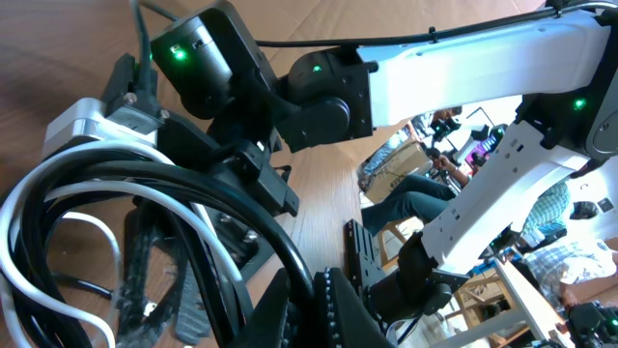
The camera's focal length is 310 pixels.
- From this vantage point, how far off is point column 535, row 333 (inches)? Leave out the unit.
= 52.0
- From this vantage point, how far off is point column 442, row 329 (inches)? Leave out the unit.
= 111.9
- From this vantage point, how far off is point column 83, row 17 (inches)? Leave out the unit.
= 18.6
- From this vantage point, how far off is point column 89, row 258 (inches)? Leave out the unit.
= 10.4
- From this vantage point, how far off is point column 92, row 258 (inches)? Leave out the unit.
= 10.5
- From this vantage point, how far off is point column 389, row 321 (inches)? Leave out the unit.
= 18.1
